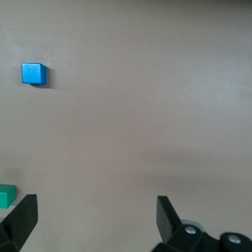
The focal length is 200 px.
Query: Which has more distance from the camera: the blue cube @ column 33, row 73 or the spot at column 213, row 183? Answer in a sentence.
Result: Comparing the spot at column 213, row 183 with the blue cube @ column 33, row 73, the object at greater depth is the spot at column 213, row 183.
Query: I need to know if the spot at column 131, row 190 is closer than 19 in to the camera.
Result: No.
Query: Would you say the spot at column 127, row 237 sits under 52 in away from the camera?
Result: Yes.
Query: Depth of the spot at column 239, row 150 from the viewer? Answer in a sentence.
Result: Looking through the camera, the spot at column 239, row 150 is about 25.0 in away.
